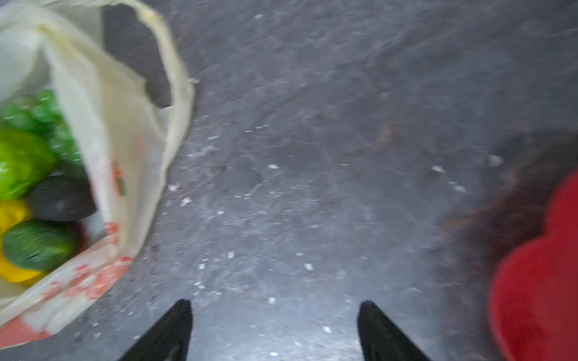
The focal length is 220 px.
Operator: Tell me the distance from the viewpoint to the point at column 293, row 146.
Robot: 24.4 cm
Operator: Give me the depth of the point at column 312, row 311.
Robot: 21.7 cm
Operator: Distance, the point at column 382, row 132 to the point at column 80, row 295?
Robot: 35.0 cm
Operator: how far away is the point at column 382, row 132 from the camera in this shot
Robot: 23.3 cm
